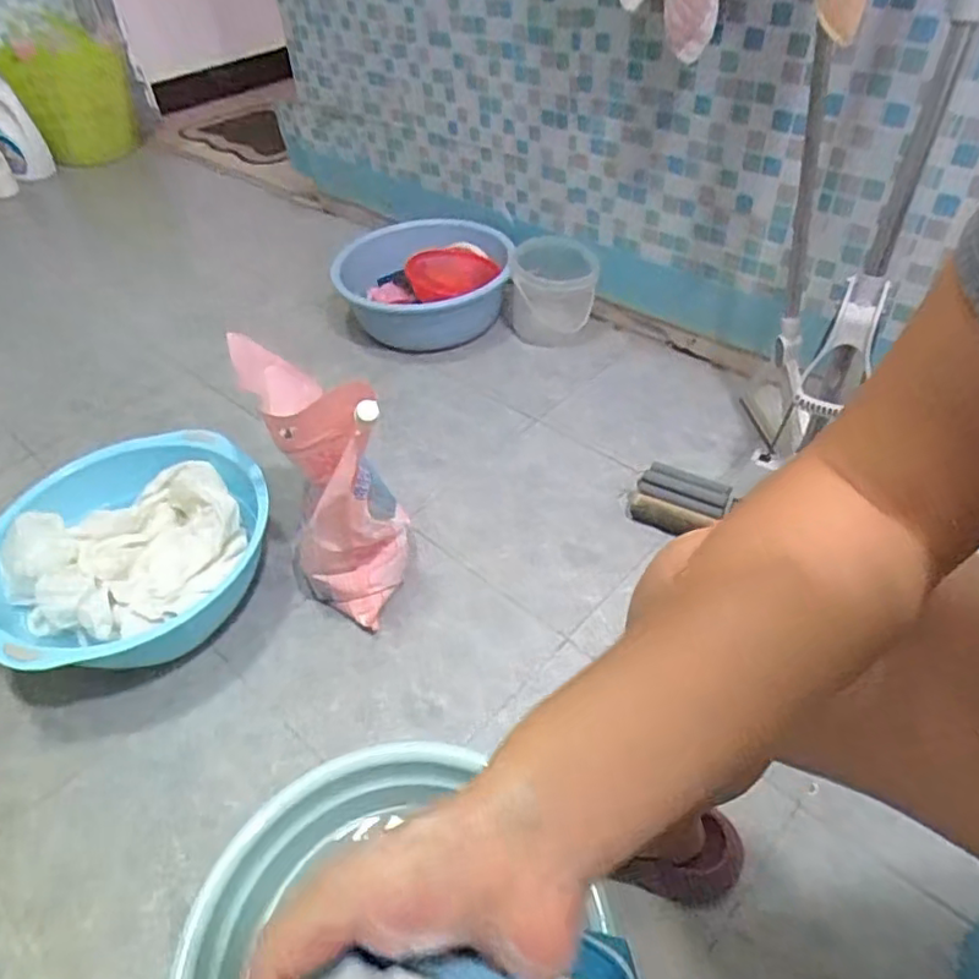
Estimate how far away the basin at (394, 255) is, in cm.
138.5
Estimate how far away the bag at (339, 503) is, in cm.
87.5
